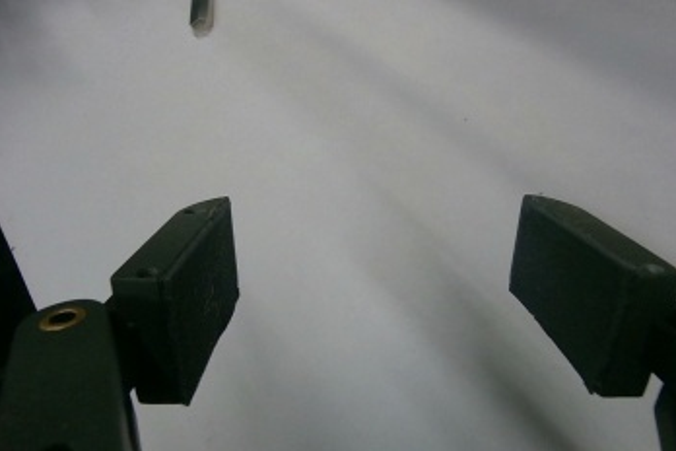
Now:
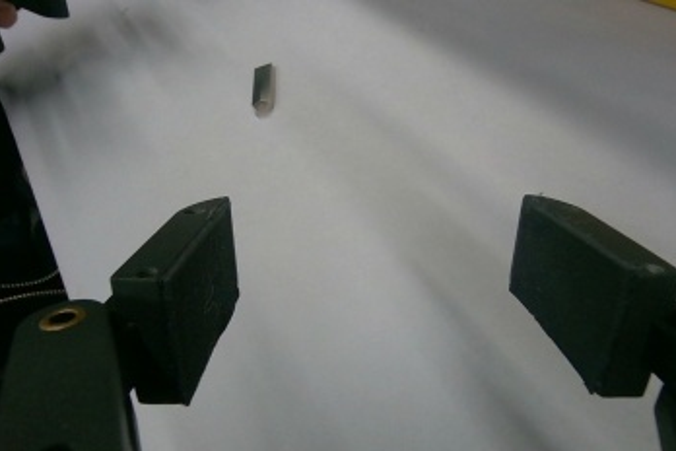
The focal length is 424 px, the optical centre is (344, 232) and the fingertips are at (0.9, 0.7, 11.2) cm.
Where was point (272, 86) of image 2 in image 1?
[211, 4]
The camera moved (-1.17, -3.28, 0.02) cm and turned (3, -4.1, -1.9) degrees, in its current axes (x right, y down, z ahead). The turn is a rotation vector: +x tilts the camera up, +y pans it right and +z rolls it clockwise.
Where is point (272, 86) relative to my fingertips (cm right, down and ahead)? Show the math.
Match in image 1: (211, 4)
Lens distortion: small
Without the rotation = (211, 4) rotated by (-3, 4.1, 1.9) degrees = (254, 32)
Shift in y = 32 - 86 = -54 px
Pixels from centre = 32 - 232 = -200 px
Depth = (focal length × move down - pixels from centre × move ahead) / shift = (424 × (-3.28) - (-200) × 0.02) / (-54) = (-1390.72 - (-4)) / (-54) = -1386.72 / (-54) = 25.7 cm
Right of the camera = (x - centre x) × depth / focal length = (272 - 344) × 25.7 / 424 = -4.4 cm
Down from the camera = (y - centre y) × depth / focal length = (86 - 232) × 25.7 / 424 = -8.8 cm
Offset = (right, down, depth) - fingertips = (-4.4, -8.8, 25.7) - (0.9, 0.7, 11.2) = (-5.3, -9.5, 14.5) cm
Would the fingertips close on that exact spot? no
